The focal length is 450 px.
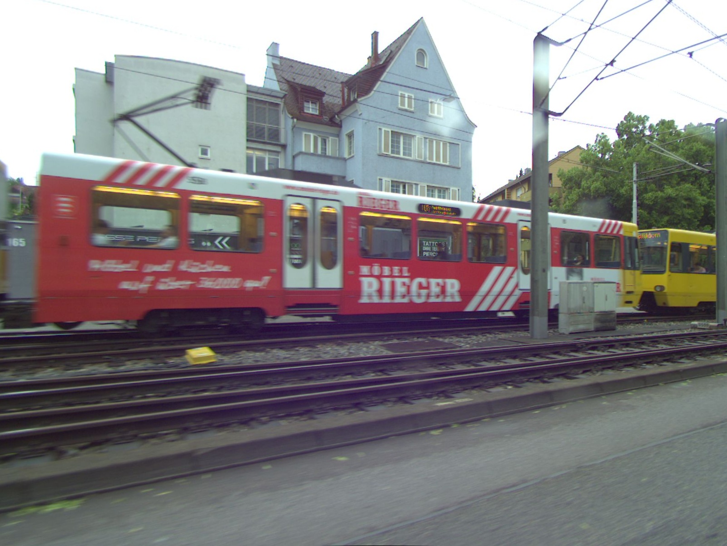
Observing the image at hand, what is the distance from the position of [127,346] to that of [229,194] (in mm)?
3522

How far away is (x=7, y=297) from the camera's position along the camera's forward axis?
789 cm

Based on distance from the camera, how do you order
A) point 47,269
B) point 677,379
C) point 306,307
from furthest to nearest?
point 306,307 > point 47,269 > point 677,379

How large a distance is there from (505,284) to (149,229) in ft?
31.1

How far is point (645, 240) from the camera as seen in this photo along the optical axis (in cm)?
1658

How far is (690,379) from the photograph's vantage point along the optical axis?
6474mm

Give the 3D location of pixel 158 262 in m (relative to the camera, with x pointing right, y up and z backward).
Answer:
(-4.01, 0.19, -8.94)

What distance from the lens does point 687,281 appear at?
17766 mm

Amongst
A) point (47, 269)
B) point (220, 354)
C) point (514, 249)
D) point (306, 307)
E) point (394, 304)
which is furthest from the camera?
point (514, 249)

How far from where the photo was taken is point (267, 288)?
32.5ft

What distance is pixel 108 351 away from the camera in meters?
7.58

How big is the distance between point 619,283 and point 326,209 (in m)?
10.8

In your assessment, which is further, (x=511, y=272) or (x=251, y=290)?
(x=511, y=272)

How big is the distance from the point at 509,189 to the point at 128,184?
56.2m

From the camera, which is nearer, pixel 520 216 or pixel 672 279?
pixel 520 216

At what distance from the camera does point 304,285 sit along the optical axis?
1030 centimetres

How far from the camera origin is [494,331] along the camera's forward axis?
11.7 metres

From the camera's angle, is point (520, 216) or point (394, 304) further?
point (520, 216)

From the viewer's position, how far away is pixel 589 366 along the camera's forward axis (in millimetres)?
6944

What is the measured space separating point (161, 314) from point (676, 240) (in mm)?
19095

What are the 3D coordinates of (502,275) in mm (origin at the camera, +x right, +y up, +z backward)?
(4146, -76, -13138)

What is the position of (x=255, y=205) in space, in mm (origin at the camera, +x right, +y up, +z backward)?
(-2921, 1754, -12264)

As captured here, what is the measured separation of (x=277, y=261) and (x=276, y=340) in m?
1.79
